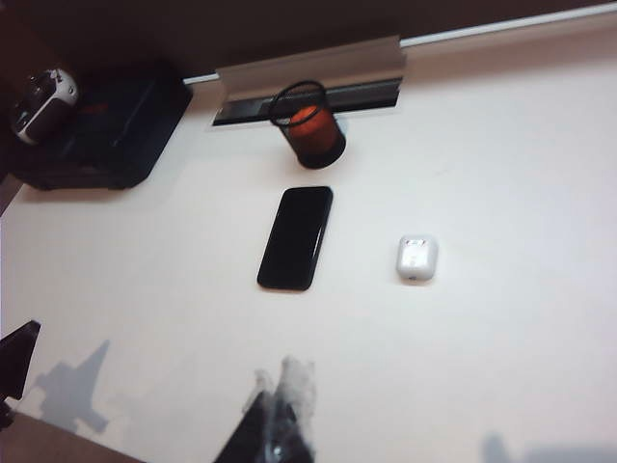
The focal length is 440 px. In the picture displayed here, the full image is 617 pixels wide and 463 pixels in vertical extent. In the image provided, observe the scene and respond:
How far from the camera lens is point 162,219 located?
0.772 m

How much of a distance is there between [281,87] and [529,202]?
509 millimetres

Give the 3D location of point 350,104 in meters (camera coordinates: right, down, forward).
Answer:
(0.061, -0.211, 0.737)

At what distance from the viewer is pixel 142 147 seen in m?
0.809

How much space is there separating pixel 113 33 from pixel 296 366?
0.735m

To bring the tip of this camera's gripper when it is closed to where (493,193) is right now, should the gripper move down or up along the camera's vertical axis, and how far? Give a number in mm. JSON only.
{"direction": "up", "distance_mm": 82}

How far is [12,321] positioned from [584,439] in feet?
2.882

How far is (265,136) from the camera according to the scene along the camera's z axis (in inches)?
30.80

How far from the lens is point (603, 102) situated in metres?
0.541

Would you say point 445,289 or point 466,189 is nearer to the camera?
point 445,289

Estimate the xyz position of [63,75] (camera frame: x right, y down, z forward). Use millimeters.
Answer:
(-516, -318, 906)

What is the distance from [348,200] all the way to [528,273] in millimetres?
253

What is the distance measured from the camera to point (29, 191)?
1036 millimetres

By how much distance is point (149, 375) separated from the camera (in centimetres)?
59.6

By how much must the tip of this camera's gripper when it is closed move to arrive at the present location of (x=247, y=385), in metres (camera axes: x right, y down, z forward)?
(-0.071, 0.149, 0.433)

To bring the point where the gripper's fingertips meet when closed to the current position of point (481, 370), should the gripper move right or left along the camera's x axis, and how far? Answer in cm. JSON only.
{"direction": "right", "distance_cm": 17.4}

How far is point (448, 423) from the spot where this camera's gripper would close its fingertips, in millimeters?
382

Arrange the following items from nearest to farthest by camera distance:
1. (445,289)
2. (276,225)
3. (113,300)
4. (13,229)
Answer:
(445,289)
(276,225)
(113,300)
(13,229)

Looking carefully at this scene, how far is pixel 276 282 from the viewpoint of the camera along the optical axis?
1.903 feet

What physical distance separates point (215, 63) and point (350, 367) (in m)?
0.647

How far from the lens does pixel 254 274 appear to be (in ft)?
2.029

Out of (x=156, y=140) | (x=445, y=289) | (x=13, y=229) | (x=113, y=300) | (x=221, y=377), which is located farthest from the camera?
(x=13, y=229)

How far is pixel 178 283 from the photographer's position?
2.196 ft

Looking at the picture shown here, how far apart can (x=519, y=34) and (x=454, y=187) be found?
11.52 inches

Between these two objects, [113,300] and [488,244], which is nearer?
[488,244]

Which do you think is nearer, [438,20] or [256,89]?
[438,20]

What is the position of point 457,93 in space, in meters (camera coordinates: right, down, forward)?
(0.212, -0.203, 0.651)
